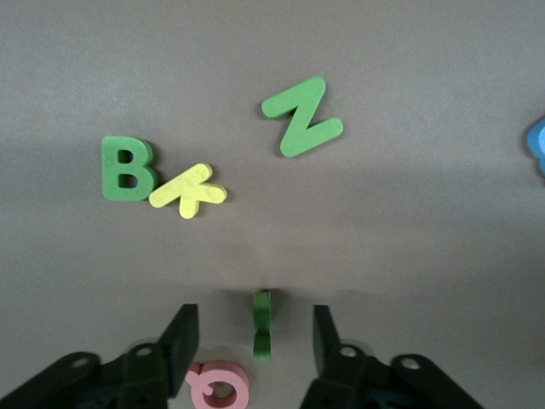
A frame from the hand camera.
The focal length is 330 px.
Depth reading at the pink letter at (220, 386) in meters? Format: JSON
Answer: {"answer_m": 0.187}
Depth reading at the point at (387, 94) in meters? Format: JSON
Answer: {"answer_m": 0.158}
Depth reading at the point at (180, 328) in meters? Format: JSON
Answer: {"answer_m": 0.134}
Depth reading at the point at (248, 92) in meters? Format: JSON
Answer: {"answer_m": 0.158}
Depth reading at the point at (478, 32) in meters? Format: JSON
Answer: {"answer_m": 0.154}
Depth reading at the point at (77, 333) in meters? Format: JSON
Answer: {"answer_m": 0.180}
